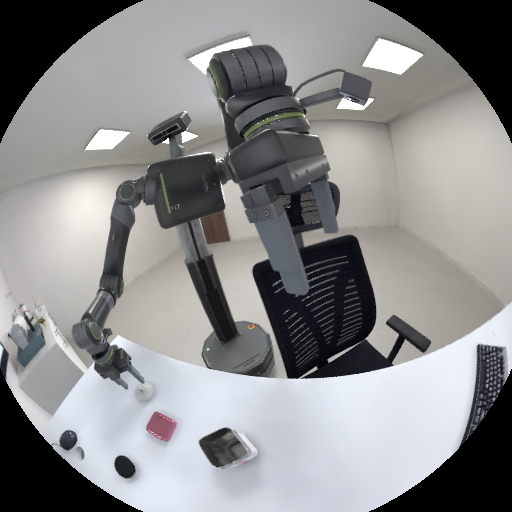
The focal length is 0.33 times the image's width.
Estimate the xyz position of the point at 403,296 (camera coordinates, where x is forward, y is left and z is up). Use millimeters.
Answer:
(1330, -1642, -451)

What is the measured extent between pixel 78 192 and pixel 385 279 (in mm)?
5119

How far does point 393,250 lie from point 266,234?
3.24 m

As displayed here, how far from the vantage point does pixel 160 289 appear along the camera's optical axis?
8.479 feet

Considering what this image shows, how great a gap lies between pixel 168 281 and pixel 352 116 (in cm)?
513.7

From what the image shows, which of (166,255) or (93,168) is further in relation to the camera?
(166,255)

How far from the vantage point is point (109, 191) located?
2402 mm

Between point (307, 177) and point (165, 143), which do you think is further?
point (165, 143)

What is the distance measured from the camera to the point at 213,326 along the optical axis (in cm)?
102.8

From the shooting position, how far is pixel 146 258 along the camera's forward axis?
349.3 centimetres

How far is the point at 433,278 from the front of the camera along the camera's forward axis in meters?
1.34

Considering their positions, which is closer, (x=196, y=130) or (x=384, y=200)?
(x=196, y=130)

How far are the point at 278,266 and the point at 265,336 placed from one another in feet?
3.68

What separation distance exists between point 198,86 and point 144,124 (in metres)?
1.07

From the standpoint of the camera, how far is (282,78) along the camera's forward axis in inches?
3.62

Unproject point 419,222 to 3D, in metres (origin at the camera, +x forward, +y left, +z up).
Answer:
(2.274, -3.397, 0.696)

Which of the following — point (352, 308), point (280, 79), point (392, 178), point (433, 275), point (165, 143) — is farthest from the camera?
point (392, 178)

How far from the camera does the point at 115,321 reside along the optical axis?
1809 millimetres

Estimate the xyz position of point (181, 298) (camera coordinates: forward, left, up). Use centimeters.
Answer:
(223.0, 108.1, -61.7)

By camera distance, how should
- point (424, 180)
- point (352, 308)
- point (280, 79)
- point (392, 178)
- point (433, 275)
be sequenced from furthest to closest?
point (392, 178)
point (424, 180)
point (433, 275)
point (352, 308)
point (280, 79)

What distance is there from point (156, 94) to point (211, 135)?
7.073 ft

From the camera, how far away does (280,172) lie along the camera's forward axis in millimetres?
101

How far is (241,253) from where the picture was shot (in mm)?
3465
